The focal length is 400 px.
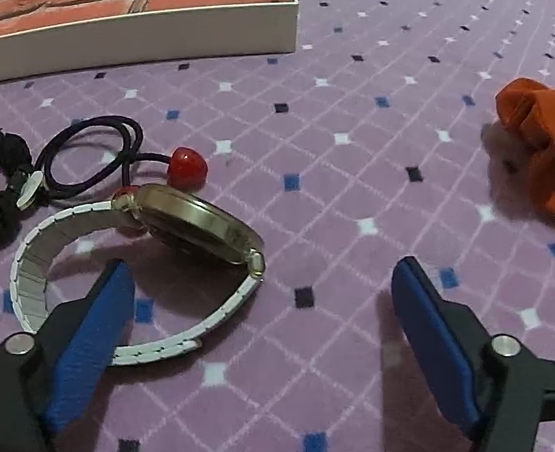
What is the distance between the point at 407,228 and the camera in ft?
0.483

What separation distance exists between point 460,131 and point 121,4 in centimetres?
29.4

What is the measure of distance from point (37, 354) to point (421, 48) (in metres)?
0.268

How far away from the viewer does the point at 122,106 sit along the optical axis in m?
0.195

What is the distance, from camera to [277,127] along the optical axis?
18.3 centimetres

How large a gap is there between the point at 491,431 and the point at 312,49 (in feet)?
0.761

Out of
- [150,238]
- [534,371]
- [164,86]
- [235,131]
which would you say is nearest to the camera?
[534,371]

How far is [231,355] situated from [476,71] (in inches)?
8.63

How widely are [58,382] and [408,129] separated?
0.576ft

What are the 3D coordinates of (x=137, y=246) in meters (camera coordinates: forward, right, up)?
(0.142, -0.051, -0.009)

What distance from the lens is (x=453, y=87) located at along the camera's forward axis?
0.686ft

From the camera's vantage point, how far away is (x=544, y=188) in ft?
0.474

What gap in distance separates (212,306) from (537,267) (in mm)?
121

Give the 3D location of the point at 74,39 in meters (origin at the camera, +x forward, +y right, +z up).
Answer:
(0.208, -0.127, 0.112)

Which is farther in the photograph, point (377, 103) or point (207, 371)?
point (377, 103)

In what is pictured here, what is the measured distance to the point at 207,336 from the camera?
0.399ft

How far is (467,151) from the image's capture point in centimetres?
17.4

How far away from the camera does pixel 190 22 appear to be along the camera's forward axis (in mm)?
213

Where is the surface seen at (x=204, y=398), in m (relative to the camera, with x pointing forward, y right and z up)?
(0.110, -0.020, -0.051)

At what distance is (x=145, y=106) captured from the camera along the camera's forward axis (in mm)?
195

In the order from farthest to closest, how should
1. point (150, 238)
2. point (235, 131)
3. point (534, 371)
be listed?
point (235, 131) → point (150, 238) → point (534, 371)

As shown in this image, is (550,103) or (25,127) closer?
(550,103)

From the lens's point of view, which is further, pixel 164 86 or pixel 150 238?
pixel 164 86
